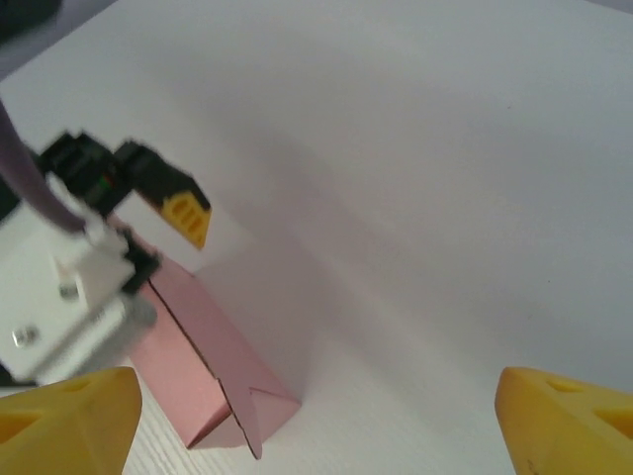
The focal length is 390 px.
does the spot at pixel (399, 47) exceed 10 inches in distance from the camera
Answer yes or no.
yes
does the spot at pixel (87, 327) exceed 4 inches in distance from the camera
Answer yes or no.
yes
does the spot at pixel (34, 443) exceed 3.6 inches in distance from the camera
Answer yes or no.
no
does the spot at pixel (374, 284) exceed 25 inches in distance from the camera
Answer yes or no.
no
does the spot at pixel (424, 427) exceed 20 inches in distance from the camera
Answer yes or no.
no
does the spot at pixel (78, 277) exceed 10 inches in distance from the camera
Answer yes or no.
no
